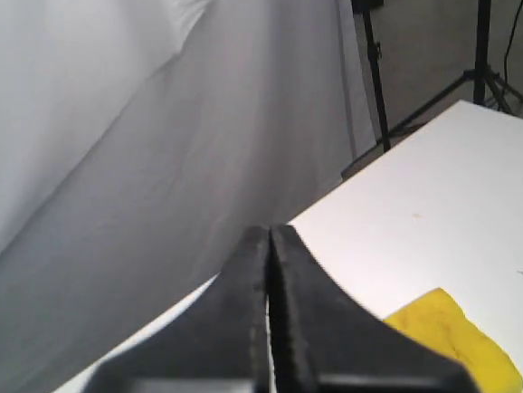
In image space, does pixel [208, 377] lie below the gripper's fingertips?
Yes.
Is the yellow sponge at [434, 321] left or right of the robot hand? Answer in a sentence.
Relative to the end effector, the yellow sponge at [434, 321] falls on the right.
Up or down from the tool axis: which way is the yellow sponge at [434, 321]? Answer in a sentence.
For pointing at the yellow sponge at [434, 321], the required vertical shift in the gripper's frame is down.
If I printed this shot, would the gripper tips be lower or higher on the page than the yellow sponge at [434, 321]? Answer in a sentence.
In the shot, the gripper tips appear higher than the yellow sponge at [434, 321].
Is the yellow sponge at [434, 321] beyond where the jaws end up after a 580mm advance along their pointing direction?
No.
